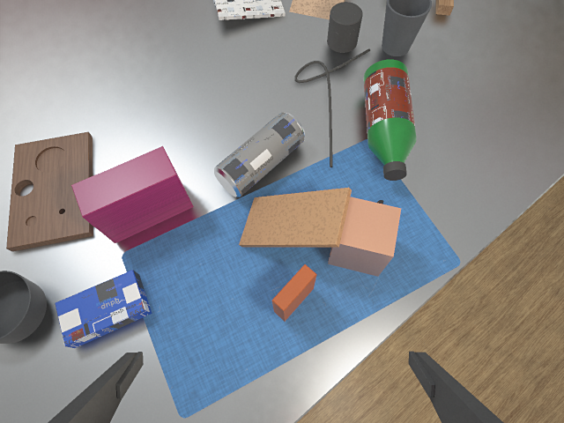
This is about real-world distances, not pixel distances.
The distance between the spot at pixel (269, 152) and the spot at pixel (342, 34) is 10.0 inches.
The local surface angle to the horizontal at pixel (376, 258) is 90 deg.
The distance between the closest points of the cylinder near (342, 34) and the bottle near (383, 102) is 3.3 inches.
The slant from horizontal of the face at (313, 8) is 19 deg.
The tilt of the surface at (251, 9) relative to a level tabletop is 8 deg.
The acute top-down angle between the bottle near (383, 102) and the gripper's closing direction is 88 deg.
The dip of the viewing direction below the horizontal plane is 66 deg.
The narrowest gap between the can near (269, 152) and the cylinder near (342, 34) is 7.1 inches.
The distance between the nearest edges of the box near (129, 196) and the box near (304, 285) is 7.2 inches.
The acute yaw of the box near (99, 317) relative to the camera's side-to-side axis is 25 deg.
